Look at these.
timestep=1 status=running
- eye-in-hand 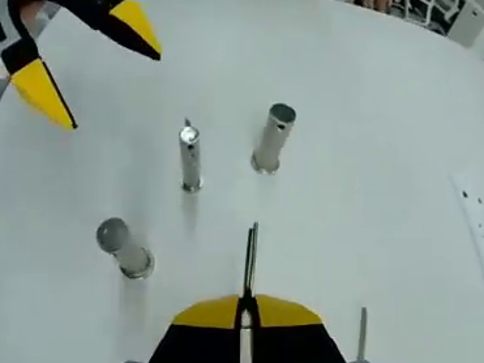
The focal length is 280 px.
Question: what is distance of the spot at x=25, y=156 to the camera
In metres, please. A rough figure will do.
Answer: 0.21 m

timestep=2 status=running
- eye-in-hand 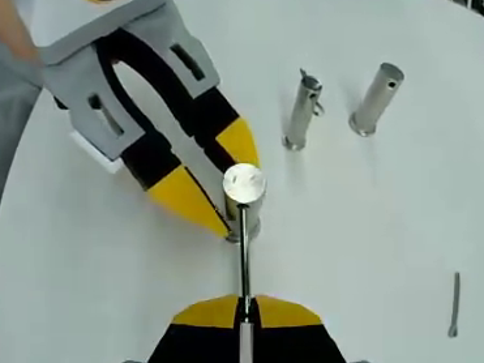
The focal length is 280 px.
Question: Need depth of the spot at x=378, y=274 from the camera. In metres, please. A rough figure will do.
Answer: 0.17 m

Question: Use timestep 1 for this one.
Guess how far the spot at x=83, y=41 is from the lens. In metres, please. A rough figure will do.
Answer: 0.31 m

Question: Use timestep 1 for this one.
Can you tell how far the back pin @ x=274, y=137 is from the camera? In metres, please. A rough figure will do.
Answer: 0.20 m

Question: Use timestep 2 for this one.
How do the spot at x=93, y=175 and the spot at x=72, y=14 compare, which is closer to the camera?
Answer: The spot at x=72, y=14

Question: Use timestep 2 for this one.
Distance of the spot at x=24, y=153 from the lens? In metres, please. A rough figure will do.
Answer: 0.20 m

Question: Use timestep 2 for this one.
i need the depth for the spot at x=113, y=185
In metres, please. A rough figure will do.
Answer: 0.19 m

